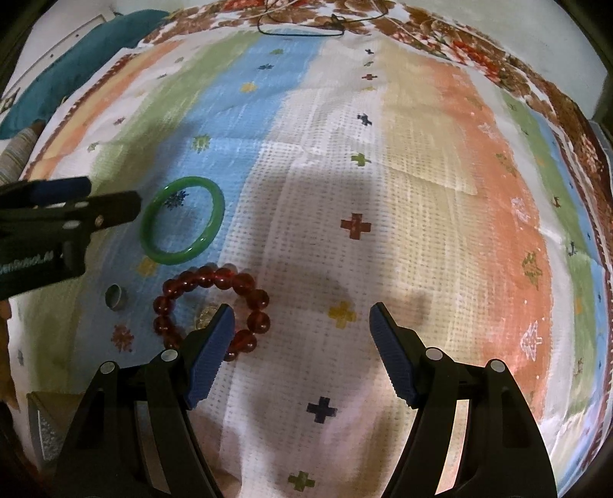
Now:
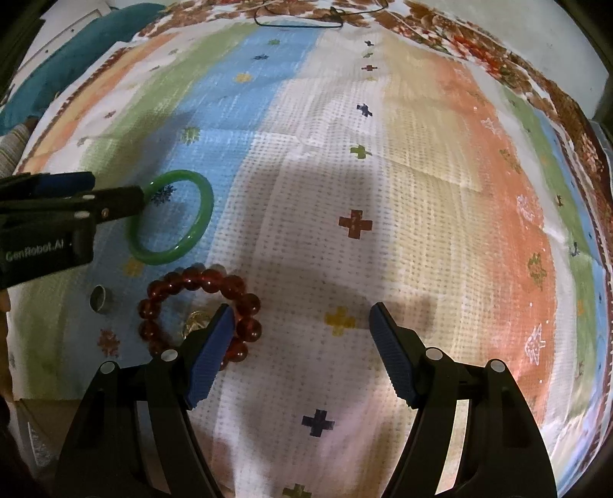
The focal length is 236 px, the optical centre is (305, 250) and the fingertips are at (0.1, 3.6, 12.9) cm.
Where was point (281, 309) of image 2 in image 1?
[288, 304]
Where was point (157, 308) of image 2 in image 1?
[171, 305]
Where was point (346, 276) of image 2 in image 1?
[347, 274]
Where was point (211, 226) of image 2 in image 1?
[222, 228]
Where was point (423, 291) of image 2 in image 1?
[419, 288]
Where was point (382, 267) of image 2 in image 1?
[380, 265]
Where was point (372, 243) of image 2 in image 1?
[371, 243]
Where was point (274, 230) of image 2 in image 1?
[281, 232]
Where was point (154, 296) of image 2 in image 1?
[169, 293]
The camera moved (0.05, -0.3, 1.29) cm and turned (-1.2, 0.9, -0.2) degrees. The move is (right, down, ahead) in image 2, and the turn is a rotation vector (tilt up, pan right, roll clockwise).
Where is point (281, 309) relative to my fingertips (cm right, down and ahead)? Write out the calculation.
Same point in image 1: (288, 304)
Lens distortion: too large to triangulate
Estimated depth ≈ 12.3 cm
Right of the camera = (x - centre x) · depth / focal length = (281 - 305) · 12.3 / 236 = -1.3 cm
Down from the camera = (y - centre y) · depth / focal length = (309 - 250) · 12.3 / 236 = 3.1 cm
From the fingertips = (right, down, depth) - fingertips = (-1.3, 3.1, 12.3) - (0.1, 3.6, 12.9) = (-1.4, -0.5, -0.6) cm
Is that point where the fingertips would close? yes
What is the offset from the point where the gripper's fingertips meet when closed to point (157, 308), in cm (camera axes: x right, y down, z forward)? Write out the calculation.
Same point in image 1: (171, 305)
Lens distortion: too large to triangulate
Estimated depth ≈ 12.0 cm
Right of the camera ≈ -9.1 cm
Down from the camera ≈ 3.6 cm
From the fingertips = (right, down, depth) - fingertips = (-9.1, 3.6, 12.0) - (0.1, 3.6, 12.9) = (-9.2, 0.0, -0.9) cm
Is that point where the fingertips would close? no
